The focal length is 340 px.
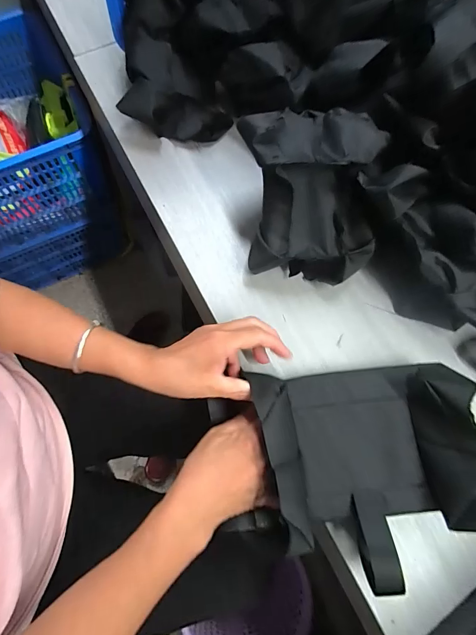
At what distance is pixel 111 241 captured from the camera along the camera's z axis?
100.1cm

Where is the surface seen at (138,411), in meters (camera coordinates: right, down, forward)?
(-0.156, 0.132, 0.513)

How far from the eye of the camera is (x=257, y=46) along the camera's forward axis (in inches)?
15.70

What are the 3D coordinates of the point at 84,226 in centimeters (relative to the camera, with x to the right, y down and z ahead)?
(-44.5, -26.7, 89.0)

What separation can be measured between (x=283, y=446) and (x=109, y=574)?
0.630 feet

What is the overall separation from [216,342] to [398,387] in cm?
20.7

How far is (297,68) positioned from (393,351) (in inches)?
15.10

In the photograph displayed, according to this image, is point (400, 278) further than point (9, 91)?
No

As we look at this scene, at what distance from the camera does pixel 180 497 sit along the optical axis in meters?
0.34

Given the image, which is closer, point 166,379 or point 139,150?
point 166,379

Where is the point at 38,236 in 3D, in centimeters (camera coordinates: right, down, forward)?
(-54.9, -22.8, 83.5)

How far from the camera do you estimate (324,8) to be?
1.236 feet

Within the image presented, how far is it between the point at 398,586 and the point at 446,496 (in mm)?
92

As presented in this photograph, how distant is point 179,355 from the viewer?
0.35 metres

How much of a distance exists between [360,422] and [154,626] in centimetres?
39.0

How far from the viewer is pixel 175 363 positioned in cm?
35.2

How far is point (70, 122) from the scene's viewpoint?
80.1cm

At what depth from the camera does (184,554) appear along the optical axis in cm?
32.3

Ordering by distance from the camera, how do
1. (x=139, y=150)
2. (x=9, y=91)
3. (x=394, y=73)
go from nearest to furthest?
(x=394, y=73) → (x=139, y=150) → (x=9, y=91)

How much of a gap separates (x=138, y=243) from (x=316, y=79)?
0.75 metres

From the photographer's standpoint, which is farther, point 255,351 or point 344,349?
point 344,349

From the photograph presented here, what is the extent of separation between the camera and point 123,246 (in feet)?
3.43

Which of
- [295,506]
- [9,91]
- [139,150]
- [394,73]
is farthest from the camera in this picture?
[9,91]
